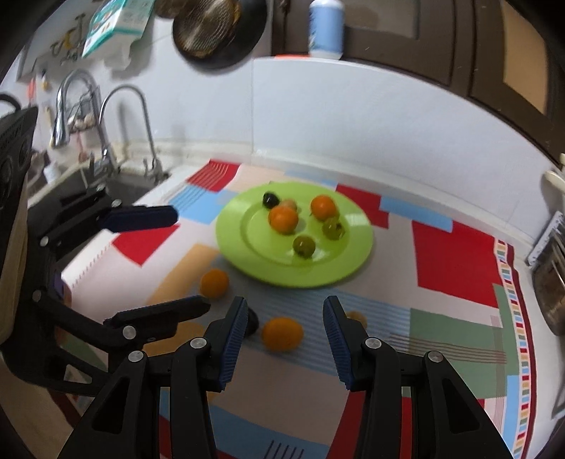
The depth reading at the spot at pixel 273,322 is 18.2cm.
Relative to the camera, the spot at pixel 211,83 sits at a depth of 36.9cm.
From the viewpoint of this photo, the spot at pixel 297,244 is 26.1cm away.
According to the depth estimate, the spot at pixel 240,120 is 40.7cm from the camera.
